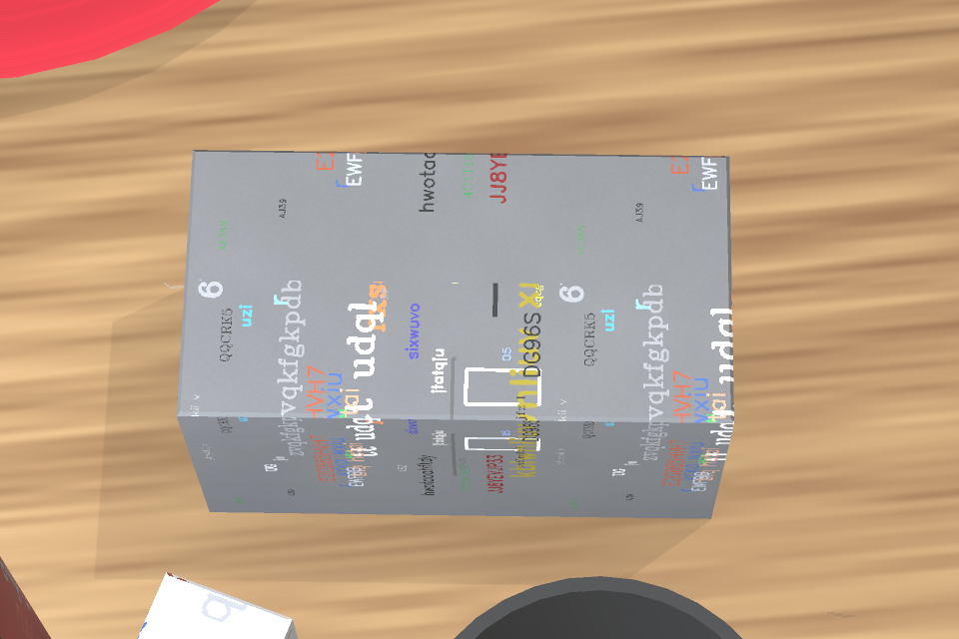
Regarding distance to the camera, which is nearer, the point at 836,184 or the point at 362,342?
the point at 362,342

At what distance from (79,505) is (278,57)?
0.130m

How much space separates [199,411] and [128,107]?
134mm

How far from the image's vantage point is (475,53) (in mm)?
703

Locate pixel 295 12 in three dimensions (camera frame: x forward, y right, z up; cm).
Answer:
(70.7, -4.8, 8.0)

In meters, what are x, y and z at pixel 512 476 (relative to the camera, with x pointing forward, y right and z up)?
(0.627, 0.008, -0.036)

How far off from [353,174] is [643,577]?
0.124 m

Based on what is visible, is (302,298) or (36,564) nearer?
(302,298)

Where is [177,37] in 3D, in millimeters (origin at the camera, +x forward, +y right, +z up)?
(705, -79, 74)

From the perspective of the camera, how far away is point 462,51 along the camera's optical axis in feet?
2.306

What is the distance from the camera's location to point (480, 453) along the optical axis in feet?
2.007

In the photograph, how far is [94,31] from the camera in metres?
0.687

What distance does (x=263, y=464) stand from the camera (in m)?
0.622

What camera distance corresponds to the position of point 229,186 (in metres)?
0.610

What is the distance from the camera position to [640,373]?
0.593 metres

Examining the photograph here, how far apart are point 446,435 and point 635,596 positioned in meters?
0.066

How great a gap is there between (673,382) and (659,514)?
70mm

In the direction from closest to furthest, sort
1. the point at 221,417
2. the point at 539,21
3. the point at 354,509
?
the point at 221,417
the point at 354,509
the point at 539,21

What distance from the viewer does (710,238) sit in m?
0.604

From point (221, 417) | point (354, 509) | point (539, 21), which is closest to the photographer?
point (221, 417)

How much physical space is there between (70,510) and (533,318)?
136 mm

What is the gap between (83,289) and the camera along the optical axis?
680 mm
